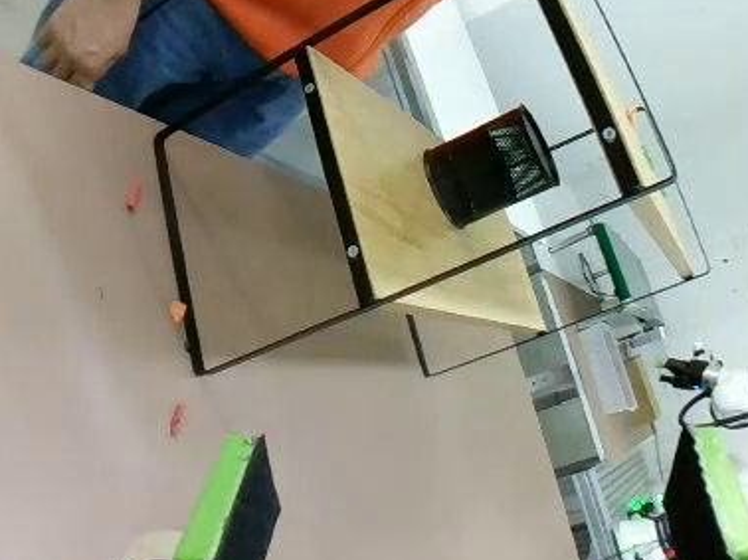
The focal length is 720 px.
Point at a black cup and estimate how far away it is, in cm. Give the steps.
Location: (499, 165)
Edges: (473, 131), (506, 205)
Apparent span = sqrt((506 - 473)^2 + (205 - 131)^2) = 81 px
Physical span ≈ 7.1 cm
Distance from the camera = focal length * physical span / apparent span = 720 * 7.1 / 81 = 63.1 cm
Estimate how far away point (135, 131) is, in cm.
55.8
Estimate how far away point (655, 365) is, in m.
2.811
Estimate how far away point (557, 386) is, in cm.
259.9
